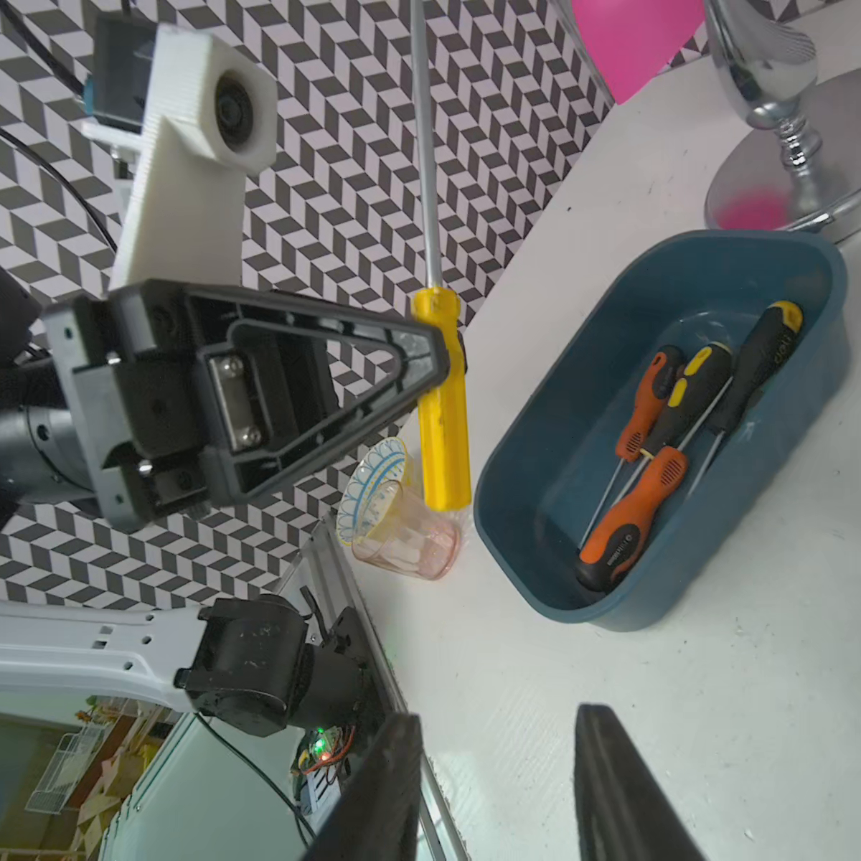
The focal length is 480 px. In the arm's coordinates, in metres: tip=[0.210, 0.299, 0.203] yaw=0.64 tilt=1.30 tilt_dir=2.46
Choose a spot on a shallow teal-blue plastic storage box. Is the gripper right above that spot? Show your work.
Shallow teal-blue plastic storage box: at (554, 431)
Spot straight below the gripper: (790, 830)
Gap right in the image ≈ -0.061 m
Gap up in the image ≈ 0.233 m
Image right, in the arm's axes = (cos(yaw), sin(yaw)) = (cos(0.64), sin(0.64)) = (0.802, 0.597)
Image up, in the arm's axes = (-sin(yaw), cos(yaw)) = (-0.597, 0.802)
Move = gap right × image right + gap up × image up = -0.061 × (0.802, 0.597) + 0.233 × (-0.597, 0.802) = (-0.188, 0.150) m
Target = tip + move = (0.210, 0.299) + (-0.188, 0.150) = (0.022, 0.449) m
Length of the move = √((-0.188)² + 0.150²) = 0.241 m
Lined up (within 0.02 m)? 0.241 ≥ 0.02, so no
